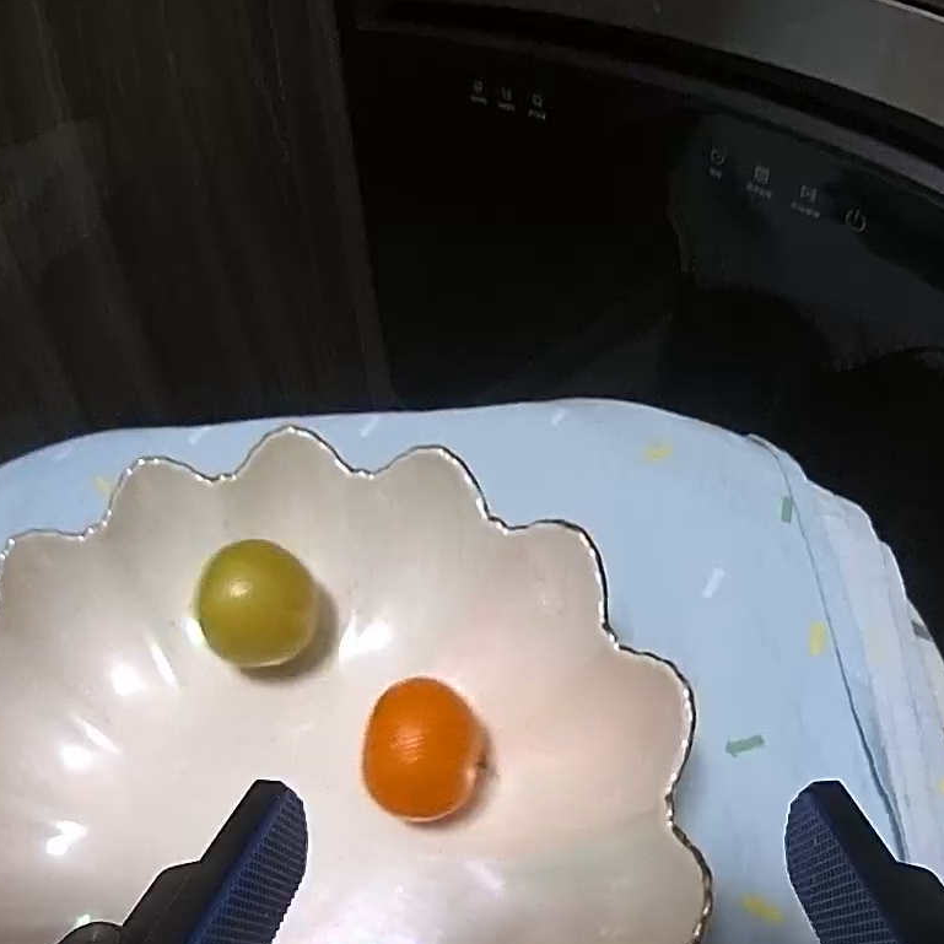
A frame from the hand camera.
(1) Looking at the picture, would you say the small orange round fruit seen at 422,733 is left or right of the yellow-green round fruit seen at 259,594?
Solution: right
(2) Quick one: the small orange round fruit seen at 422,733 narrower than 80 mm? Yes or no?
Solution: yes
